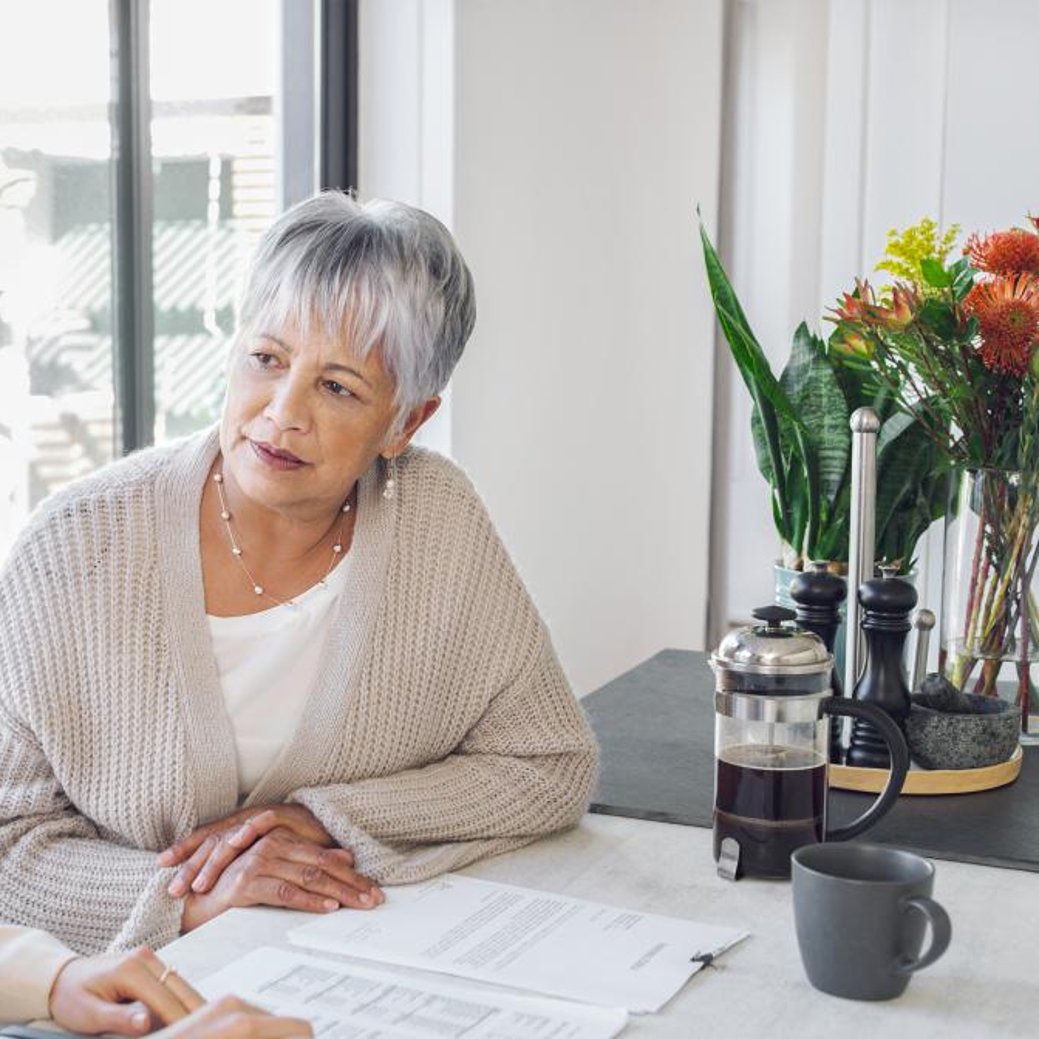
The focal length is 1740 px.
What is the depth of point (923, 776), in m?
1.840
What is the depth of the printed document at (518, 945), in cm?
140.9
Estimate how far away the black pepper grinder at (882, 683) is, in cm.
183.5
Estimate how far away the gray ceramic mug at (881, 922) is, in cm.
128.0
